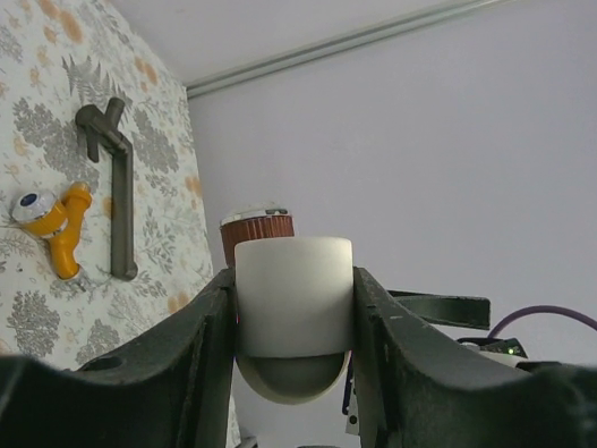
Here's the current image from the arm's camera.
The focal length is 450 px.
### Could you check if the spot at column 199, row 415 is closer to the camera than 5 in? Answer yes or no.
yes

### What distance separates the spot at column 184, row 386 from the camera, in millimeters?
72 mm

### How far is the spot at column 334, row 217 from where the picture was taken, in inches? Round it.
34 in

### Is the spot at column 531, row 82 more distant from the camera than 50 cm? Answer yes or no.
yes

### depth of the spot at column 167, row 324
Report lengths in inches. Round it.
4 in

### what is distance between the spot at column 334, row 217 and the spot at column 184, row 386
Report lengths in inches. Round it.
32 in

